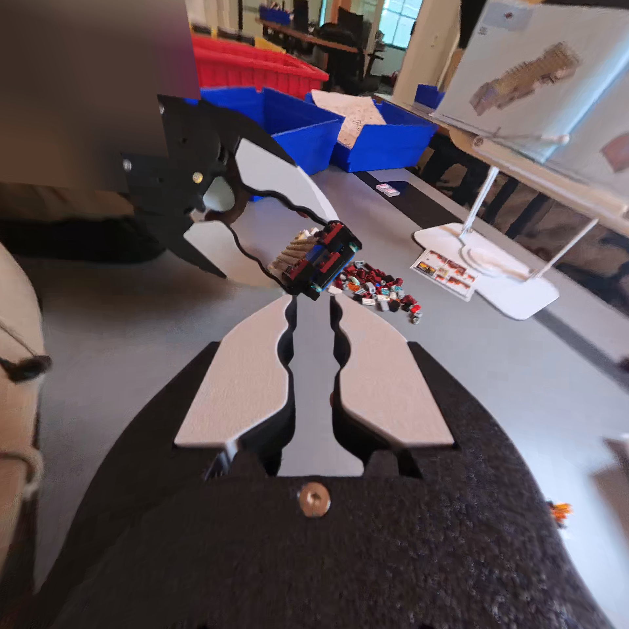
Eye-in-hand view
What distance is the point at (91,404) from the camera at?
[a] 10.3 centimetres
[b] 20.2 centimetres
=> [b] 20.2 centimetres
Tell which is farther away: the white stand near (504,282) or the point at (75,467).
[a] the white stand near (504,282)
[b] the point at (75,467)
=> [a] the white stand near (504,282)
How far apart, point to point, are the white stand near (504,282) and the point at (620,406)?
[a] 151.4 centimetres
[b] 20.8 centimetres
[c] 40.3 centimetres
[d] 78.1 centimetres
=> [b] 20.8 centimetres
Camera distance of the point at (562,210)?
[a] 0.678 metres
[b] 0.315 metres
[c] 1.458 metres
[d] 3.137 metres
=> [d] 3.137 metres
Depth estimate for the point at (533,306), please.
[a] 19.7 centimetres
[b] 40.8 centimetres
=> [b] 40.8 centimetres
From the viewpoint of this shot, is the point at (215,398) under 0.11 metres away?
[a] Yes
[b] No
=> [a] Yes
